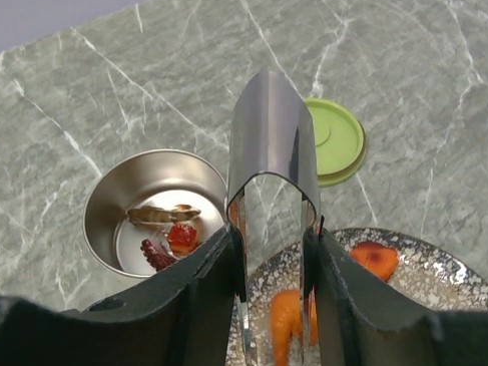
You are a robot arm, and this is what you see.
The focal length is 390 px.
Moving the lunch box seen at [107, 210] which way, right or left, would make it less off-centre in the picture? Format: JSON
Answer: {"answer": "right"}
To get the speckled plate seen at [443, 281] more centred, should the arm rotate the camera a bit right? Format: JSON
Answer: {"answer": "yes"}
If a pan meant to centre the lunch box seen at [107, 210] went the right way but far too far, which edge of the view would the lunch box seen at [107, 210] drift toward, right or left? Format: JSON
Answer: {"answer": "right"}
